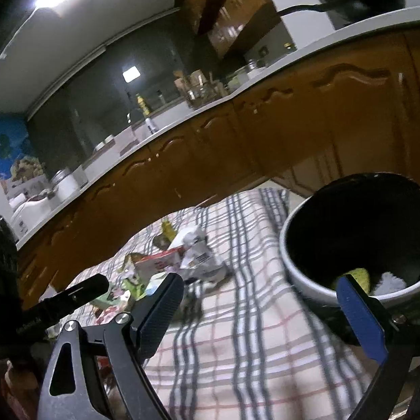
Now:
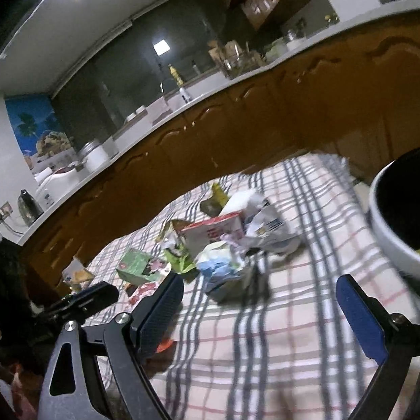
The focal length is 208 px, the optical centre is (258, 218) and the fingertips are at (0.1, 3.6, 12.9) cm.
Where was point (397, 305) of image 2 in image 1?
[294, 323]
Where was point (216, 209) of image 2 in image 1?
[167, 243]
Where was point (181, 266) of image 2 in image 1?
[137, 293]
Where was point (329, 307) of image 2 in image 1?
[242, 324]
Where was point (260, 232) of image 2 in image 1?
[191, 265]
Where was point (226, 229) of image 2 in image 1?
[169, 262]
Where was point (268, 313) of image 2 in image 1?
[198, 329]
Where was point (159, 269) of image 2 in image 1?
[120, 295]
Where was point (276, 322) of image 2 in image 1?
[203, 336]
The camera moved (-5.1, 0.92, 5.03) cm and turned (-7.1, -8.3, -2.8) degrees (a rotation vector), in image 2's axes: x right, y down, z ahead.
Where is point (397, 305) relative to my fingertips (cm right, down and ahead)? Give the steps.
Same point in image 1: (294, 323)
Lens distortion: too large to triangulate
Depth ≈ 11.8 cm
Right of the camera ≈ 10.3 cm
Down from the camera ≈ 6.5 cm
From the fingertips = (right, down, depth) - fingertips = (10.3, 6.5, 11.8) - (0.1, 3.6, 12.9) = (10.2, 2.9, -1.1) cm
Would the fingertips close on that exact spot? no
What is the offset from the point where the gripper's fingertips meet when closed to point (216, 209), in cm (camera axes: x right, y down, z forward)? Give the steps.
Same point in image 1: (167, 243)
Lens distortion: too large to triangulate
Depth ≈ 34.6 cm
Right of the camera = (x - centre x) × depth / focal length = (216 - 258) × 34.6 / 208 = -7.0 cm
Down from the camera = (y - centre y) × depth / focal length = (209 - 218) × 34.6 / 208 = -1.5 cm
From the fingertips = (right, down, depth) - fingertips = (-7.0, -1.5, 34.6) - (0.1, 3.6, 12.9) = (-7.1, -5.1, 21.7) cm
Would the fingertips close on that exact spot? no
